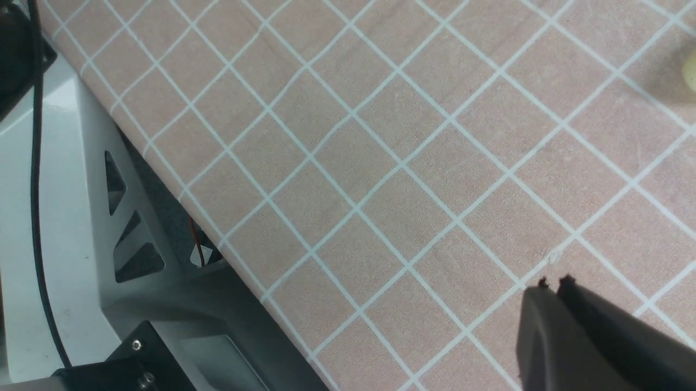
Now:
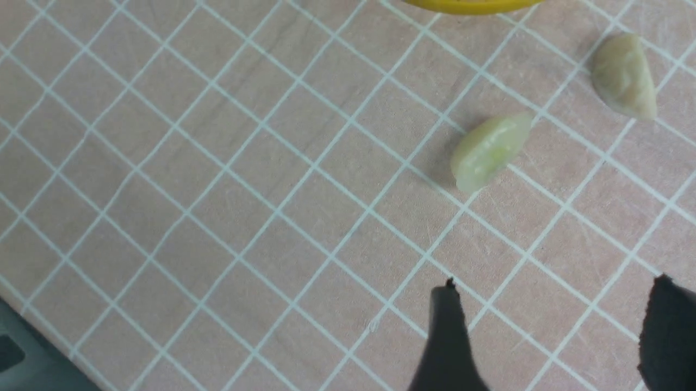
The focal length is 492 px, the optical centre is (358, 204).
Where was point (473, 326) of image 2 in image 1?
[687, 273]
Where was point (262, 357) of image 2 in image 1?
[416, 272]
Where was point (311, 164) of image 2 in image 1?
[496, 69]
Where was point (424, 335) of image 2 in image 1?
[618, 277]
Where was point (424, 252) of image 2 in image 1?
[630, 178]
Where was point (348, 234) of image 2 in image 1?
[533, 149]
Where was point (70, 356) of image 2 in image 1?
[220, 244]
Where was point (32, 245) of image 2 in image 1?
[197, 134]
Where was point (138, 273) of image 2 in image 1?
[296, 171]
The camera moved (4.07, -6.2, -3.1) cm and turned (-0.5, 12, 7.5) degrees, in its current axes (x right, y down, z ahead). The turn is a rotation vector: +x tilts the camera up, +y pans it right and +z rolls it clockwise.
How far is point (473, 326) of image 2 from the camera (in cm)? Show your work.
Match in image 1: (687, 273)
Lens distortion: small
Corrected for the turn = (687, 273) rotated by (0.5, -12, -7.5) degrees = (560, 229)
Disparity in y = 229 − 326 = -97 px
Pixels from centre = 229 − 204 = 25 px
Depth = (focal length × move down − pixels from centre × move ahead) ÷ disparity = (492 × (-6.2) − 25 × (-3.1)) ÷ (-97) = (-3050.4 − (-77.5)) ÷ (-97) = -2972.9 ÷ (-97) = 30.6 cm
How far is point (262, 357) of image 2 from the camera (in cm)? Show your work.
Match in image 1: (416, 272)
Lens distortion: small
Corrected for the turn = (416, 272) rotated by (0.5, -12, -7.5) degrees = (321, 266)
Disparity in y = 266 − 357 = -91 px
Pixels from centre = 266 − 204 = 62 px
Depth = (focal length × move down − pixels from centre × move ahead) ÷ disparity = (492 × (-6.2) − 62 × (-3.1)) ÷ (-91) = (-3050.4 − (-192.2)) ÷ (-91) = -2858.2 ÷ (-91) = 31.4 cm
